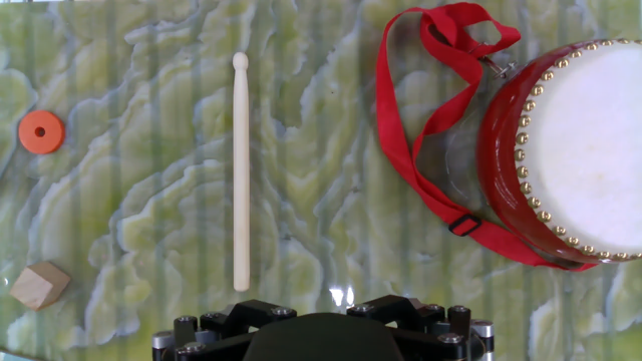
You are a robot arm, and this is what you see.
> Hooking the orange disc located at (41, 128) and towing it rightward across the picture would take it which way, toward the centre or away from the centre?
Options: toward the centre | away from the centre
toward the centre
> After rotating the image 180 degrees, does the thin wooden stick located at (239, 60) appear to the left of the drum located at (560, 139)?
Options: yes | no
no
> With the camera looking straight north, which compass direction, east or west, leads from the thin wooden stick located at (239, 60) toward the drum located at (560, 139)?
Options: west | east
east
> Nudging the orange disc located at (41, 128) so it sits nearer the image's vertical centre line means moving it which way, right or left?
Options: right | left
right
